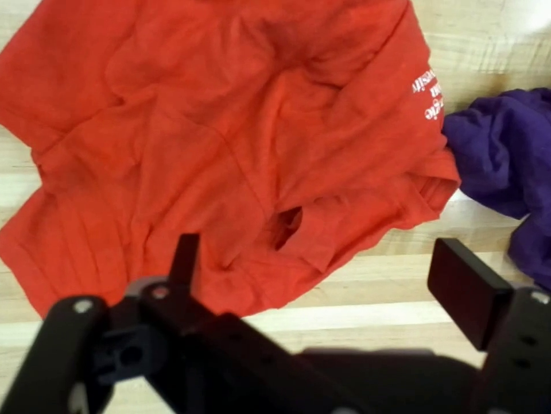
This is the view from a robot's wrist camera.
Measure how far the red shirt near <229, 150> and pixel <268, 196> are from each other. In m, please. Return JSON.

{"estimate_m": 0.040}

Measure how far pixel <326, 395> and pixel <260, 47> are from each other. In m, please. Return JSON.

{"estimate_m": 0.217}

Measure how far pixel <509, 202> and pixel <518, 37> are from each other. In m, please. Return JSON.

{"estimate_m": 0.124}

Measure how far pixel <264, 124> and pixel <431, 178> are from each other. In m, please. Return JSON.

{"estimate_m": 0.154}

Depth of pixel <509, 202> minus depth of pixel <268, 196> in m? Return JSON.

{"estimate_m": 0.072}

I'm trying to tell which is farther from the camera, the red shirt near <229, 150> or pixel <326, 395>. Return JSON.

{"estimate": "red shirt near <229, 150>"}

